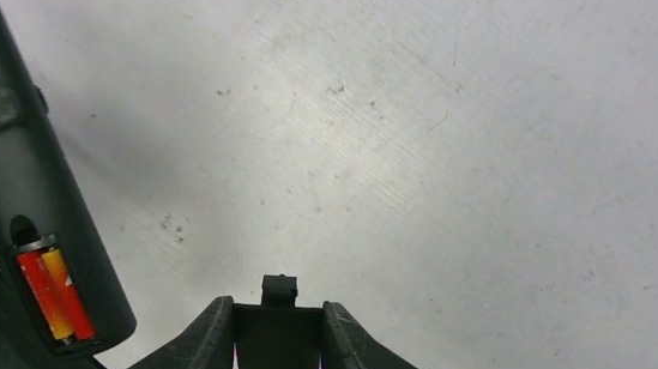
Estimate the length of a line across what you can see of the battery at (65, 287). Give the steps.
Actual size ≈ 4.3 cm
Endpoints: (49, 250), (87, 339)
Apparent size = √((87 − 49)² + (339 − 250)²) = 97 px
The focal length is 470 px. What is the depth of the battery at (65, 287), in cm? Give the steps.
Distance from the camera = focal length × actual size ÷ apparent size = 470 × 4.3 ÷ 97 = 20.8 cm
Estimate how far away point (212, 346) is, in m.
0.111
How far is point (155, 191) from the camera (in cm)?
34.4
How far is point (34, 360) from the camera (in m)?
0.366
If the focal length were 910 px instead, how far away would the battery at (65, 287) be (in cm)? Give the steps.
Distance from the camera = focal length × actual size ÷ apparent size = 910 × 4.3 ÷ 97 = 40.3 cm
